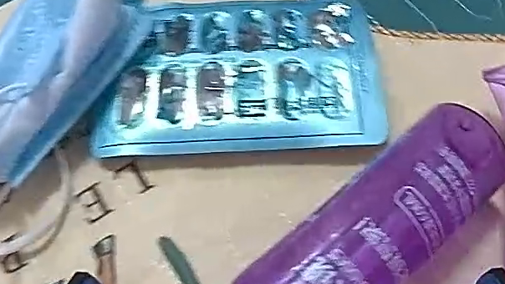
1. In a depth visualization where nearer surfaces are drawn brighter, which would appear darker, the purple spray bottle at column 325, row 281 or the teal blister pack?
the teal blister pack
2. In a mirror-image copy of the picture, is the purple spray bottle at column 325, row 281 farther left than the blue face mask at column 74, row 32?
yes
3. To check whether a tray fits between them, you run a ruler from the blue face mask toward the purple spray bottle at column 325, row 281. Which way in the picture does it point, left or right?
right
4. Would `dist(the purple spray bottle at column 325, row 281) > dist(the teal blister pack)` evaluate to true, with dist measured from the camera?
no
